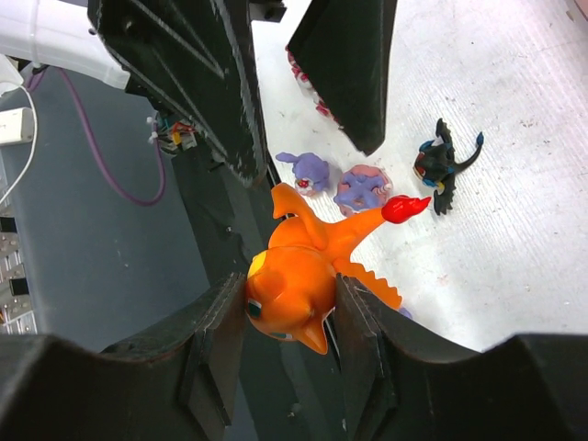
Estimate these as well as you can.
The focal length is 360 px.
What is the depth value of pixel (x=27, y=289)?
Approx. 65.2 cm
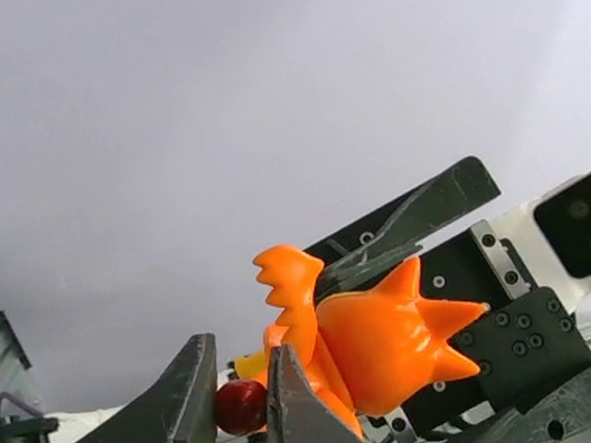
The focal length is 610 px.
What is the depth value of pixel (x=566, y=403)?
Approx. 24.4 cm
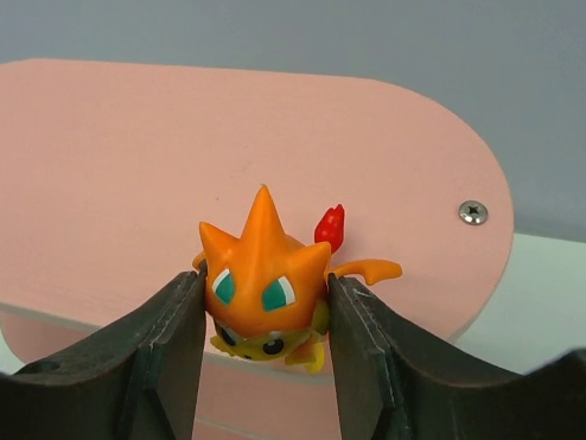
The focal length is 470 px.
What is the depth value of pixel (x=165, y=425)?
Approx. 8.9 cm
